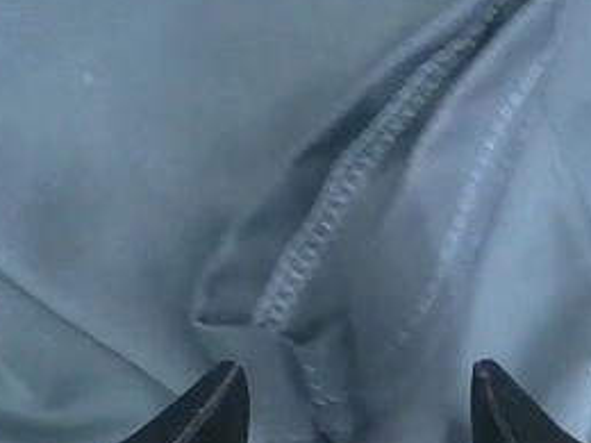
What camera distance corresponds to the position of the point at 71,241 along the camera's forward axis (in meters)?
0.17

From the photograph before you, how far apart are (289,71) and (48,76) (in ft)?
0.14

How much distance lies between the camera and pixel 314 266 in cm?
17.2

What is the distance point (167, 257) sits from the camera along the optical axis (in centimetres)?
17.2

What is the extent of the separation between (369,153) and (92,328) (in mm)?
61

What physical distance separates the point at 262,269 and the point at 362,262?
2.0 centimetres

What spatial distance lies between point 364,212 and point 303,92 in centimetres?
2.6

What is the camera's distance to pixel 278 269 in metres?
0.17

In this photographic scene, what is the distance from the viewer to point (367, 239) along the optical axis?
17.2 cm

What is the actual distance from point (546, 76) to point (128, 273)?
0.09 m

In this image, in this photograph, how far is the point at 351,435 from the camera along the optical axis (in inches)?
6.88

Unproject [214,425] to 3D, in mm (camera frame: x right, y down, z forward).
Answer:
(-11, 27, 120)

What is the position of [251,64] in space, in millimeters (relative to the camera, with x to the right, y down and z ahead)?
(-8, -29, 169)

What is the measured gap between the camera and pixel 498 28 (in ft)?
0.56

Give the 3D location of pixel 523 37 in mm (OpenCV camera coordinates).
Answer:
(44, -35, 169)

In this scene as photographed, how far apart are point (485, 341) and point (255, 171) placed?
57 millimetres

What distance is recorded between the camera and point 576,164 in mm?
180

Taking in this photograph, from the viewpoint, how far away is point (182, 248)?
0.17 meters
